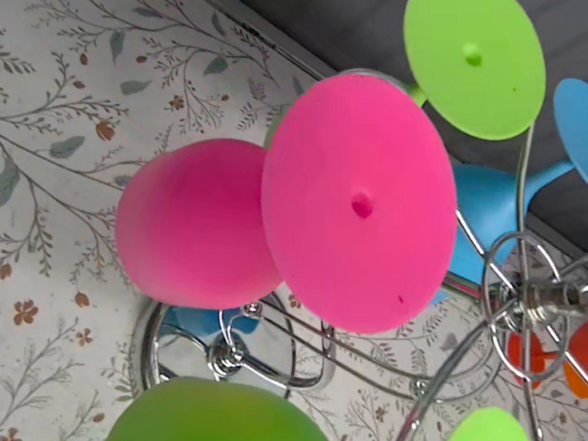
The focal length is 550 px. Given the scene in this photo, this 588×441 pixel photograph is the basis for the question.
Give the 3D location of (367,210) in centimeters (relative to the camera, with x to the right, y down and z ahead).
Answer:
(2.5, -0.4, 18.0)

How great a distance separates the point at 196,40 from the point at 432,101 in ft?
1.285

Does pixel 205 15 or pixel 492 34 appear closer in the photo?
pixel 492 34

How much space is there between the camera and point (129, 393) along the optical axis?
452 millimetres

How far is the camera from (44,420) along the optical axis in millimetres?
418

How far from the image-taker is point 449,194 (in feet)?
0.623

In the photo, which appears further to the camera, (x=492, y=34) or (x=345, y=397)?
(x=345, y=397)

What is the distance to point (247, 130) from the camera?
1.852 ft

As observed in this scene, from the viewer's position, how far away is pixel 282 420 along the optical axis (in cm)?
22.7

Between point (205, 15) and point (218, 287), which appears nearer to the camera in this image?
point (218, 287)

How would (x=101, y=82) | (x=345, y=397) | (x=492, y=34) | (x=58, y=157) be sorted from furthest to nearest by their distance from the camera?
(x=345, y=397), (x=101, y=82), (x=58, y=157), (x=492, y=34)

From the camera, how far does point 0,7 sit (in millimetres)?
457

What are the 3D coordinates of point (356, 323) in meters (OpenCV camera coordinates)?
(0.019, 0.028, 0.168)

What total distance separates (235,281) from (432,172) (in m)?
0.103

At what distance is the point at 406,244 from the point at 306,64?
48.1 cm

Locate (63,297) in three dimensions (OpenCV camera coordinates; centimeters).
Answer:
(-17.3, 5.3, 44.0)

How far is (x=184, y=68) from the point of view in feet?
1.774

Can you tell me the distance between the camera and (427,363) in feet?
2.069

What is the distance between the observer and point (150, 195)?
0.870 ft

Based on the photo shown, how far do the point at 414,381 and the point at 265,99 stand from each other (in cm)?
32.6

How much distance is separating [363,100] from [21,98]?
1.214 feet

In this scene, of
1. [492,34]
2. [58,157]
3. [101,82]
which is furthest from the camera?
[101,82]

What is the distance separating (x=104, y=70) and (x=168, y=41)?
0.241 ft
